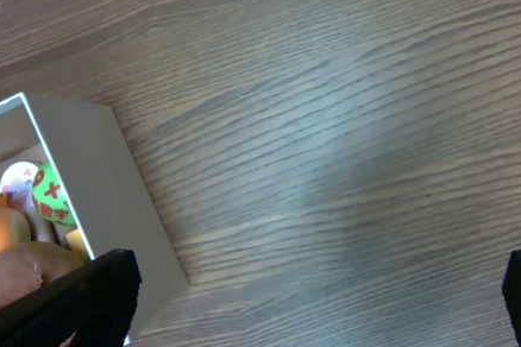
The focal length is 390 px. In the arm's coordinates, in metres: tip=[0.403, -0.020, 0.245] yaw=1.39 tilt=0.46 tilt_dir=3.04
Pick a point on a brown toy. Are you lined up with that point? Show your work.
Brown toy: pixel (10, 278)
Where the gripper would land: (329, 180)
Offset right in the picture ≈ -0.205 m
Offset up in the picture ≈ -0.056 m
Picture right, in the arm's axes = (cos(yaw), sin(yaw)) = (cos(1.39), sin(1.39)) = (0.180, 0.984)
Picture up, in the arm's axes = (-sin(yaw), cos(yaw)) = (-0.984, 0.180)
Move = offset right × picture right + offset up × picture up = -0.205 × (0.180, 0.984) + (-0.056) × (-0.984, 0.180) = (0.018, -0.212) m
Target = tip + move = (0.403, -0.020) + (0.018, -0.212) = (0.421, -0.232) m
Length of the move = √(0.018² + (-0.212)²) = 0.213 m
Lined up (within 0.02 m)? 0.213 ≥ 0.02, so no
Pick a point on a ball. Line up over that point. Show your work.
Ball: pixel (49, 195)
Where the gripper would land: (329, 180)
Offset right in the picture ≈ -0.215 m
Offset up in the picture ≈ -0.009 m
Picture right, in the arm's axes = (cos(yaw), sin(yaw)) = (cos(1.39), sin(1.39)) = (0.180, 0.984)
Picture up, in the arm's axes = (-sin(yaw), cos(yaw)) = (-0.984, 0.180)
Move = offset right × picture right + offset up × picture up = -0.215 × (0.180, 0.984) + (-0.009) × (-0.984, 0.180) = (-0.030, -0.213) m
Target = tip + move = (0.403, -0.020) + (-0.030, -0.213) = (0.373, -0.233) m
Length of the move = √((-0.030)² + (-0.213)²) = 0.215 m
Lined up to begin with (within 0.02 m)? 0.215 ≥ 0.02, so no
